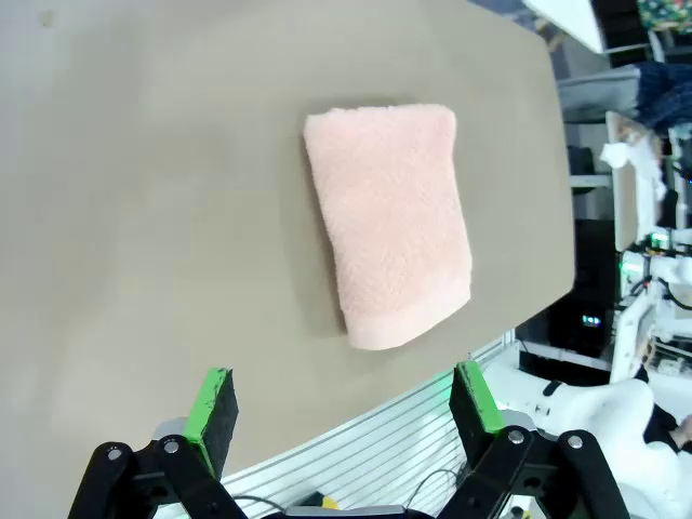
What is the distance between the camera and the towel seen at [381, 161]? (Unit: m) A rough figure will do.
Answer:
0.39 meters
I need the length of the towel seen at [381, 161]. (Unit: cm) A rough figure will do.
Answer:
25 centimeters
